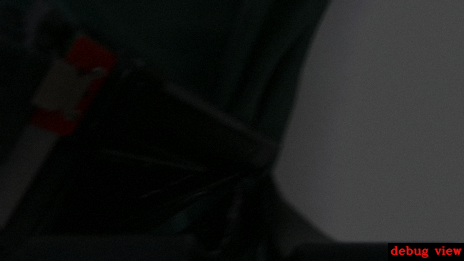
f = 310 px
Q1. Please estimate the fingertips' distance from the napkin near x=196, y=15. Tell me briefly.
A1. Distance from the fingertips to the napkin near x=196, y=15: 3.1 in.

